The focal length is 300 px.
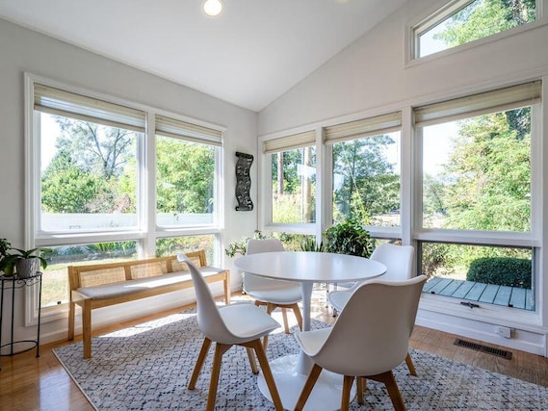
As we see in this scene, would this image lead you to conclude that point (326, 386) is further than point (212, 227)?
No

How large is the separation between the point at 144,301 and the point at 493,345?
127 inches

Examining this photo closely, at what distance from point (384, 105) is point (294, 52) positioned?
1160 mm

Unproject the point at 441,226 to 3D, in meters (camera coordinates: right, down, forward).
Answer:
(1.61, 0.20, 2.85)

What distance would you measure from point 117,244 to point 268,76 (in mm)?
2534

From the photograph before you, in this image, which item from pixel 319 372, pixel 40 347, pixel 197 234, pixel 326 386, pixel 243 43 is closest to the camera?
pixel 319 372

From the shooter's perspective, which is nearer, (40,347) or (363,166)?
(40,347)

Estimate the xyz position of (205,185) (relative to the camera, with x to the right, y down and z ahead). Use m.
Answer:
(-0.87, -0.26, 3.77)

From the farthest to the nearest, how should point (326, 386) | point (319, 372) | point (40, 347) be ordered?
point (40, 347) → point (326, 386) → point (319, 372)

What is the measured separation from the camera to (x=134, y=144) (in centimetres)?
311

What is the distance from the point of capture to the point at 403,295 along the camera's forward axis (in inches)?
46.4

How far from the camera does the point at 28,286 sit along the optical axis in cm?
237

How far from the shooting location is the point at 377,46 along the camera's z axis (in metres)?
3.12

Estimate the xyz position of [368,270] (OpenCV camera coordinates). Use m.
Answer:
(0.55, 0.38, 1.73)

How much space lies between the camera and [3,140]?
2.27m

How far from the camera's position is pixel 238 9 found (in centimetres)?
261

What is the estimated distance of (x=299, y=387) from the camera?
5.95 feet

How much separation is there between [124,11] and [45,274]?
7.49 feet

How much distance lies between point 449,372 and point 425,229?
51.6 inches

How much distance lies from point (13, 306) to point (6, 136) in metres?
1.29

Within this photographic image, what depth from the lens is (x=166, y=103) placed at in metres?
3.29

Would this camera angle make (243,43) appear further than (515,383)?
Yes

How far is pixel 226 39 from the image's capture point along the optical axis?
2905 millimetres
